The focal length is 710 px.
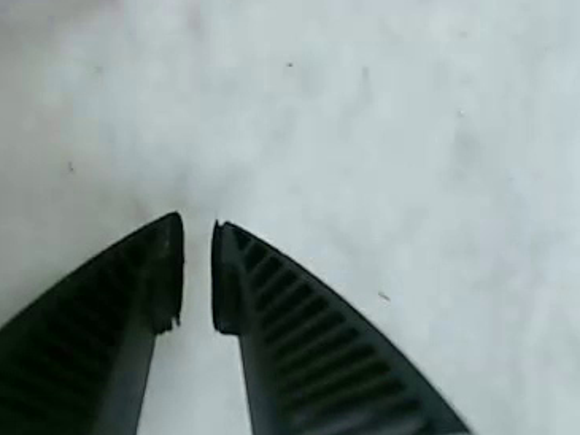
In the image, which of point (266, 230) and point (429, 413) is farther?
point (266, 230)

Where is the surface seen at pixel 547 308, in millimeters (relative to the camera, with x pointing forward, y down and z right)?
(183, 22, 63)

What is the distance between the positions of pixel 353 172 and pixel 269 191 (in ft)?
0.069

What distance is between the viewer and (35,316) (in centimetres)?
11.0

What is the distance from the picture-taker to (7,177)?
0.154 meters

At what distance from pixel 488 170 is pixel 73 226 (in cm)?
10.1

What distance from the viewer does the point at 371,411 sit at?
0.097m

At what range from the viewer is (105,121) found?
159mm

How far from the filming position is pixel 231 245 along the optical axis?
13.2cm

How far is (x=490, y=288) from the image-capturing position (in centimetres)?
17.9

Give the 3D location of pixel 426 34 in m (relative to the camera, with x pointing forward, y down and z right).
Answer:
(0.178, -0.045, 0.034)

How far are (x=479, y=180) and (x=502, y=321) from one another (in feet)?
0.113

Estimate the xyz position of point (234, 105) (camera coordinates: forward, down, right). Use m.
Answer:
(0.166, -0.026, -0.013)

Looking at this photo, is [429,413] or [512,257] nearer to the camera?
[429,413]

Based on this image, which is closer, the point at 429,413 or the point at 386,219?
the point at 429,413

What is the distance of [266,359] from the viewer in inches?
4.14

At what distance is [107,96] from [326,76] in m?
0.052

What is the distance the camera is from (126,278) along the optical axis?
0.400 ft

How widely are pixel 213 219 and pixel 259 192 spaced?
0.013m

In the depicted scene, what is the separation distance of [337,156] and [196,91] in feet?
0.121

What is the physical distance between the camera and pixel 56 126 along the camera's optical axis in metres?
0.156
